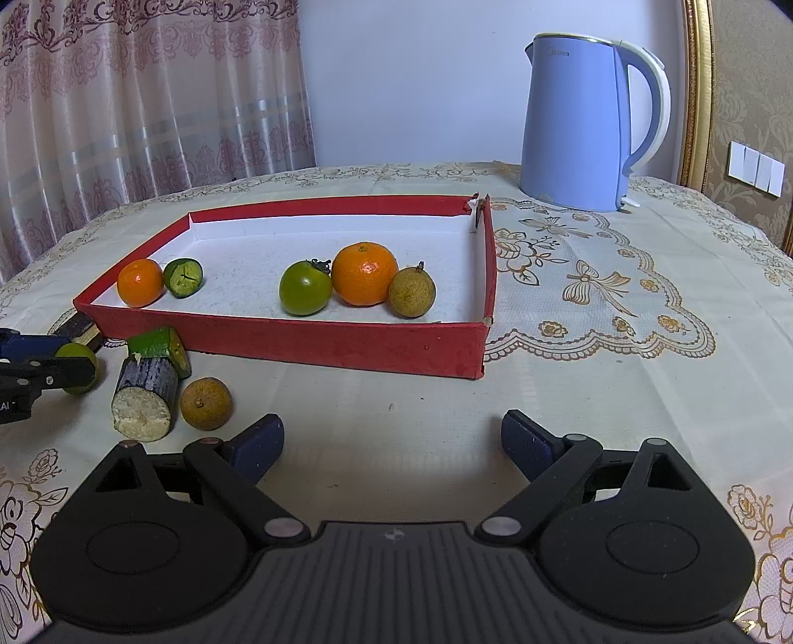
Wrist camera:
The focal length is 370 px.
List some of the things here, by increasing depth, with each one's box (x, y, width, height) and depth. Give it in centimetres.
1. brown round fruit: [180, 377, 52, 54], 14.9 cm
2. green cucumber piece: [127, 326, 65, 53], 17.2 cm
3. brown round fruit: [388, 262, 48, 56], 20.7 cm
4. green tomato: [279, 260, 54, 56], 21.2 cm
5. orange fruit: [331, 242, 67, 64], 21.5 cm
6. orange fruit: [116, 259, 48, 49], 24.0 cm
7. red and white box: [74, 195, 423, 184], 31.5 cm
8. blue electric kettle: [520, 33, 151, 179], 36.1 cm

